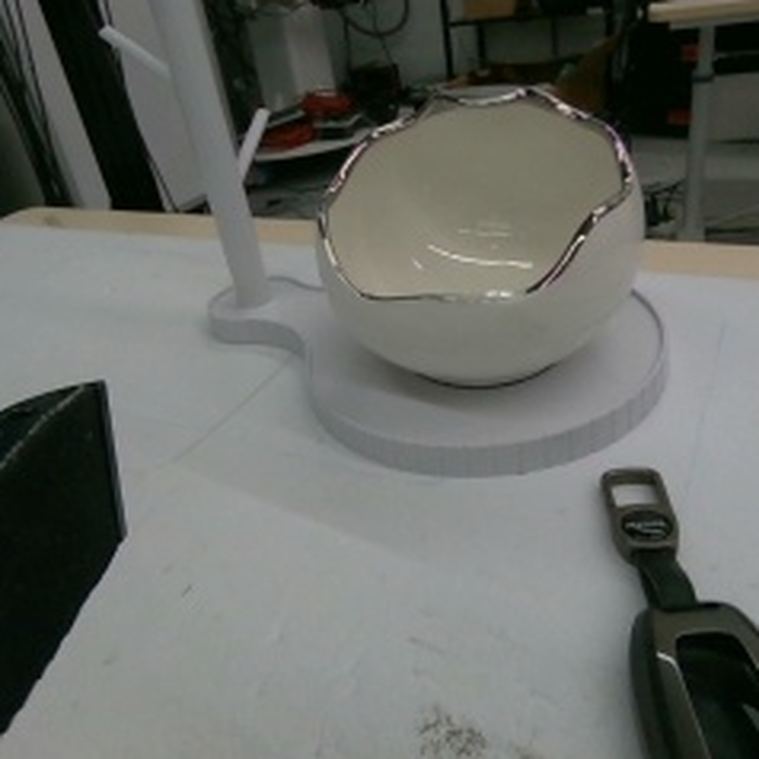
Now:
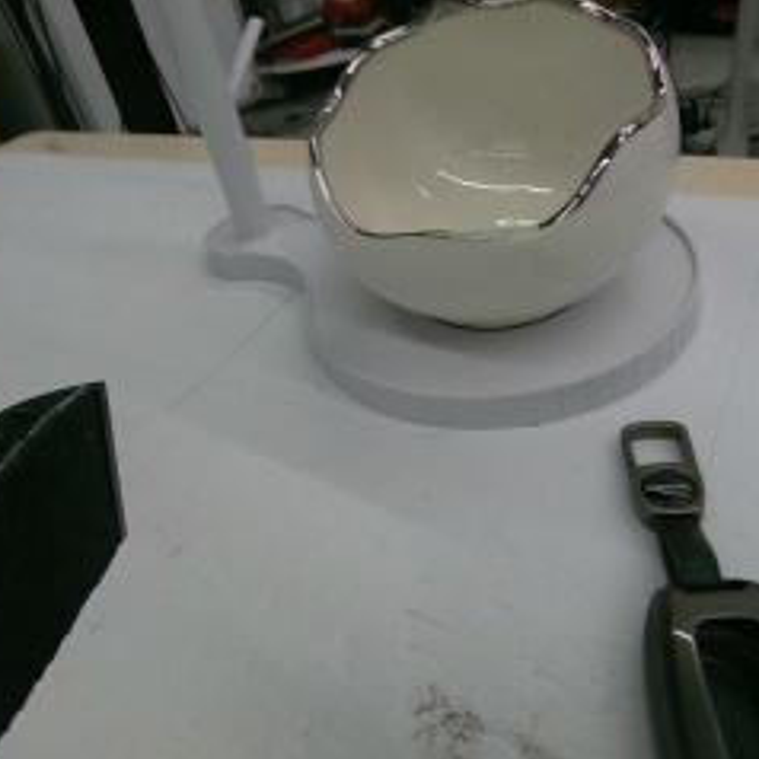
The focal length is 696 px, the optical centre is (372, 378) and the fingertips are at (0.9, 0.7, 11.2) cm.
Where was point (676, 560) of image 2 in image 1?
[655, 586]
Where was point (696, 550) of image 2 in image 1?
[673, 577]
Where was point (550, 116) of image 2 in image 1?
[530, 200]
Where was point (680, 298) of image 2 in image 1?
[649, 361]
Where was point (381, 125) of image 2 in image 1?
[379, 205]
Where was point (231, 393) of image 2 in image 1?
[234, 446]
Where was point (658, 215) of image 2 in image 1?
[627, 288]
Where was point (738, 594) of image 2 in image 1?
[713, 613]
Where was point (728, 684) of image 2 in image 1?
[706, 696]
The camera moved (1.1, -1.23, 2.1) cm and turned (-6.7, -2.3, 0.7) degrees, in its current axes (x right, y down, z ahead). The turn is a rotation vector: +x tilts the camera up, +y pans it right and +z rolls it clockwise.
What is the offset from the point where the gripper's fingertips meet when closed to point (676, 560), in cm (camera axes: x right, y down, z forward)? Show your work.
Match in image 1: (655, 586)
Lens distortion: small
Corrected for the turn = (655, 586) rotated by (6.7, 2.3, -0.7) degrees = (682, 499)
Shift in y = 499 - 560 = -61 px
Pixels from centre = 499 - 378 = 121 px
Depth = (focal length * move down - pixels from centre * move ahead) / shift = (696 * (-1.23) - 121 * 2.1) / (-61) = (-856.08 - 254.1) / (-61) = -1110.18 / (-61) = 18.2 cm
Right of the camera = (x - centre x) * depth / focal length = (676 - 372) * 18.2 / 696 = 7.9 cm
Down from the camera = (y - centre y) * depth / focal length = (560 - 378) * 18.2 / 696 = 4.8 cm
From the fingertips = (right, down, depth) - fingertips = (7.9, 4.8, 18.2) - (0.9, 0.7, 11.2) = (7.0, 4.1, 7.0) cm
Between the fingers? no
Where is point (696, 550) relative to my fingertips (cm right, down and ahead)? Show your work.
Match in image 1: (673, 577)
Lens distortion: small
Corrected for the turn = (673, 577) rotated by (6.7, 2.3, -0.7) degrees = (700, 490)
Shift in y = 490 - 550 = -60 px
Pixels from centre = 490 - 378 = 112 px
Depth = (focal length * move down - pixels from centre * move ahead) / shift = (696 * (-1.23) - 112 * 2.1) / (-60) = (-856.08 - 235.2) / (-60) = -1091.28 / (-60) = 18.2 cm
Right of the camera = (x - centre x) * depth / focal length = (696 - 372) * 18.2 / 696 = 8.5 cm
Down from the camera = (y - centre y) * depth / focal length = (550 - 378) * 18.2 / 696 = 4.5 cm
From the fingertips = (right, down, depth) - fingertips = (8.5, 4.5, 18.2) - (0.9, 0.7, 11.2) = (7.6, 3.8, 7.0) cm
Between the fingers? no
